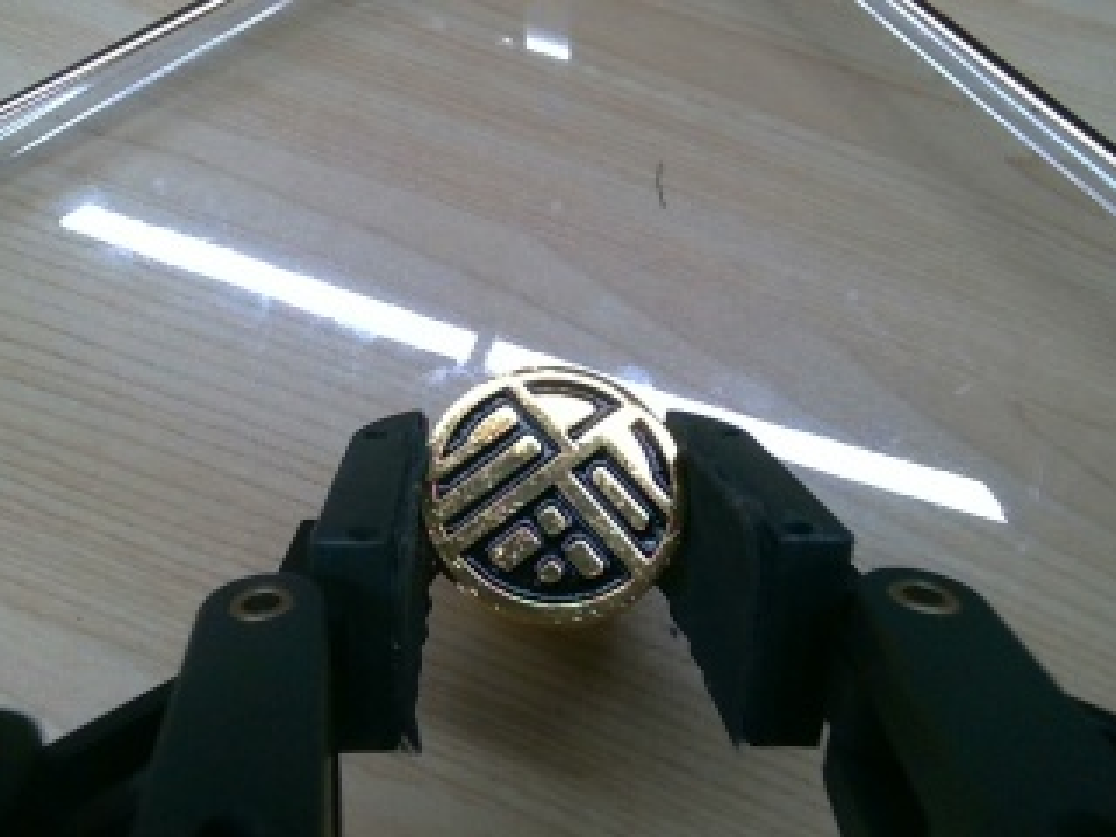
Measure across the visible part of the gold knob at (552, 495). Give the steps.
True size ≈ 2.9 cm
Opposite edges: (552, 371), (552, 622)
Size in pixels = 622 - 371 = 251 px
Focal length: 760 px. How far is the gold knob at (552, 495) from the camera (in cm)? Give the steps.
Distance = focal length × true size / size in pixels = 760 × 2.9 / 251 = 8.8 cm
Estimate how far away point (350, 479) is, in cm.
8.4
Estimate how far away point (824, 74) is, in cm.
16.4
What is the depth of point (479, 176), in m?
0.152
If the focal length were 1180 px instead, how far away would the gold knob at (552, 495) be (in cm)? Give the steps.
Distance = focal length × true size / size in pixels = 1180 × 2.9 / 251 = 13.6 cm
